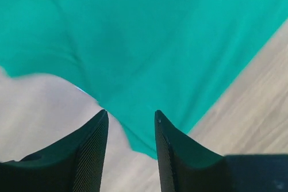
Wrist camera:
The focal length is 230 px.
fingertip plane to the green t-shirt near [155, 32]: 9.1 centimetres
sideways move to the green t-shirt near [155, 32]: 2.1 centimetres to the right
